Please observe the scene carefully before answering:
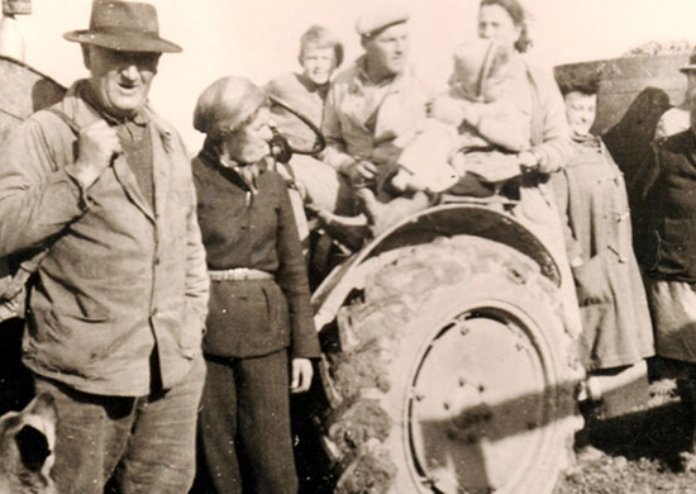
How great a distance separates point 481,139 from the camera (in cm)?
442

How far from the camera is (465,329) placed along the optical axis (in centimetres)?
406

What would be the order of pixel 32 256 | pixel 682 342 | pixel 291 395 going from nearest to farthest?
pixel 32 256 → pixel 291 395 → pixel 682 342

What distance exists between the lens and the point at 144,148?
3489mm

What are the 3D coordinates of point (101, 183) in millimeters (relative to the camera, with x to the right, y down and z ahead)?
(-822, -213, 3327)

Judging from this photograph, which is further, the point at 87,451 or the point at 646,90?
the point at 646,90

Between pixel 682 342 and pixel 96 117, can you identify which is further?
pixel 682 342

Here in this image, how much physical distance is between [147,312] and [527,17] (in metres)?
2.46

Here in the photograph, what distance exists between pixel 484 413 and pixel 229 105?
5.44 feet

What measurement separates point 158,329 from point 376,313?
0.85 m

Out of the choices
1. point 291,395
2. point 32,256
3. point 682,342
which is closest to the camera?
point 32,256

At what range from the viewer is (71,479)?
3.33m

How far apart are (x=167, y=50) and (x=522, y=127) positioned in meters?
1.84

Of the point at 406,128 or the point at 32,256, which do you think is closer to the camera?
the point at 32,256

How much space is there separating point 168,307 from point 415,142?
1.28m

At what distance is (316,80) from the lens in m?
5.60

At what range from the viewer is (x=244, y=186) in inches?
148

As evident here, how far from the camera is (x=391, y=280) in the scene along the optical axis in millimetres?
3849

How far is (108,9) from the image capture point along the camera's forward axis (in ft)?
11.2

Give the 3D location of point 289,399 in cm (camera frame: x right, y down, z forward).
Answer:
(-23, 60, 387)

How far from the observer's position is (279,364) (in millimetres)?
3746

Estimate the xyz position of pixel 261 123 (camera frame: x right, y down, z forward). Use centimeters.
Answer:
(-32, -46, 369)

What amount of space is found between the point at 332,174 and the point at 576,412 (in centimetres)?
155
